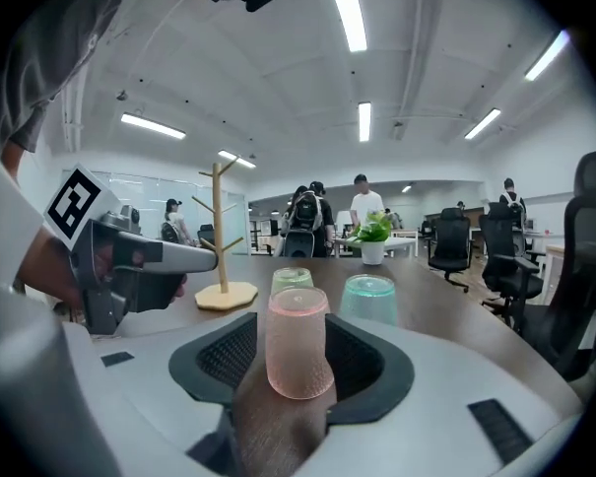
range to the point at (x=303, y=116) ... 118.6 in.
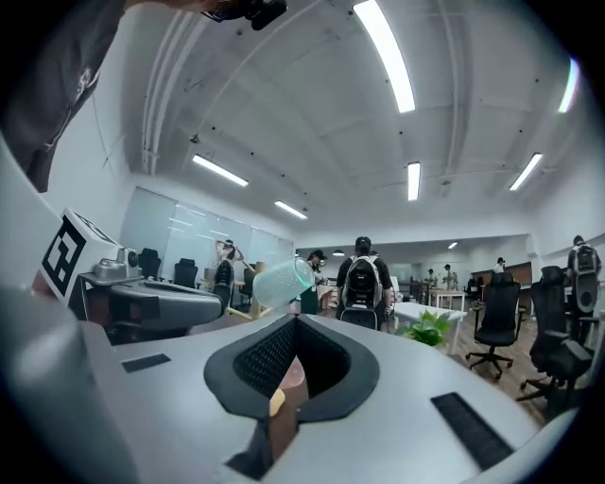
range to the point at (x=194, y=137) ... 62.3 in.
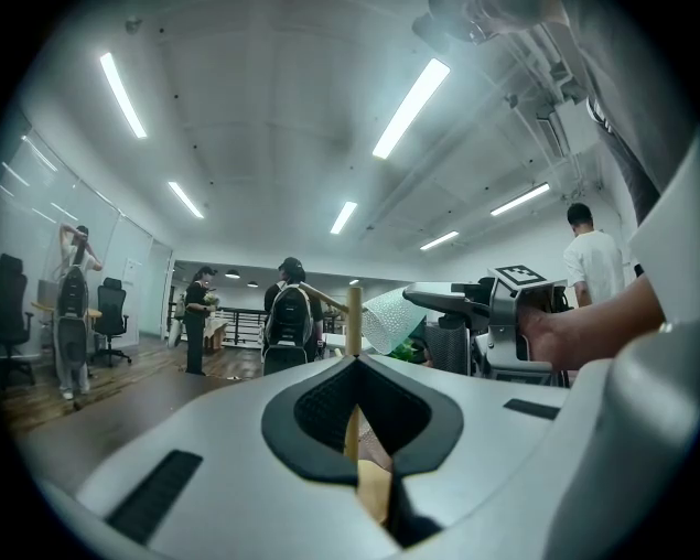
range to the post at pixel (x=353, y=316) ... 8.1 in.
